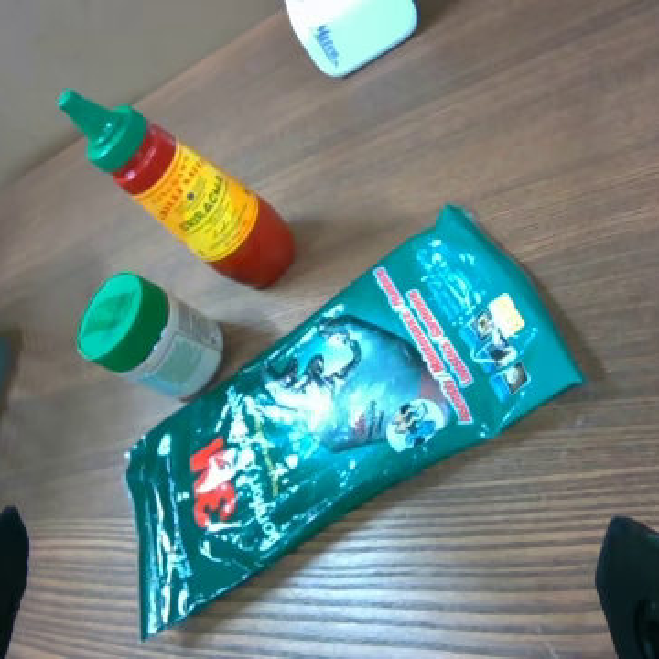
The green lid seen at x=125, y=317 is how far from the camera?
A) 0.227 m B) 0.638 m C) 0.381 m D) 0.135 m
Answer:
C) 0.381 m
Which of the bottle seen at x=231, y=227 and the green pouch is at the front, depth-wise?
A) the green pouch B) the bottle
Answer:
A) the green pouch
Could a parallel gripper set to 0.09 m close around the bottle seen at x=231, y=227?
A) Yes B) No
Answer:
A) Yes
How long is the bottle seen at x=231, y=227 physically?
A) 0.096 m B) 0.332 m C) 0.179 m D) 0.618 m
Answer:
C) 0.179 m
